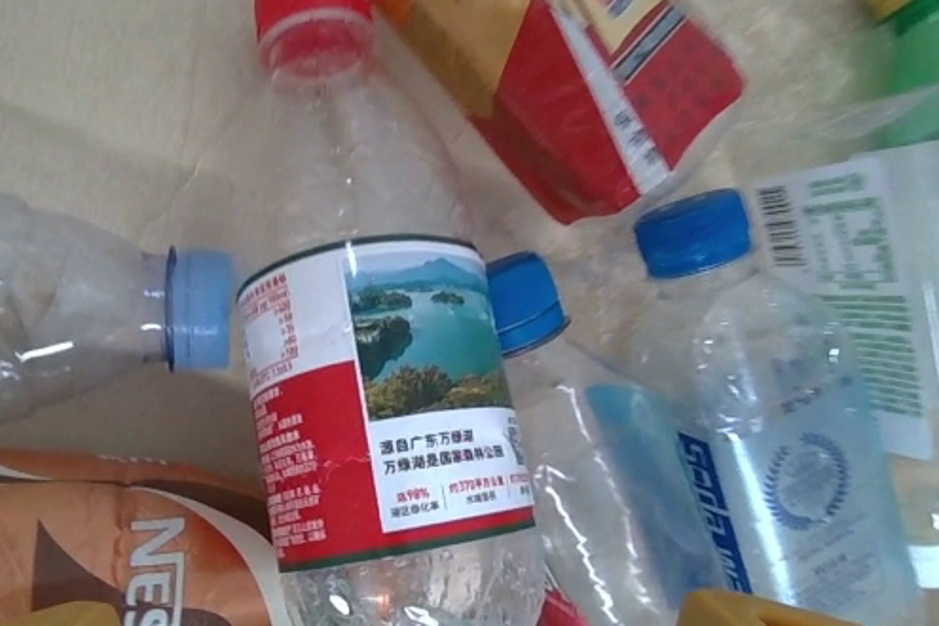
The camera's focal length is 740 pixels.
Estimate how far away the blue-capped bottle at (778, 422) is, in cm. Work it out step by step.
Real size ~ 5.9 cm
Edge pixels: (684, 464), (863, 386)
Size in the image = sqrt((863 - 684)**2 + (464 - 386)**2) = 195 px
Depth = focal length * real size / size in the image = 740 * 5.9 / 195 = 22.4 cm
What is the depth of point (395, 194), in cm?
16.9
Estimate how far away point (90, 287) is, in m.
0.181
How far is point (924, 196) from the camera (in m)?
0.208
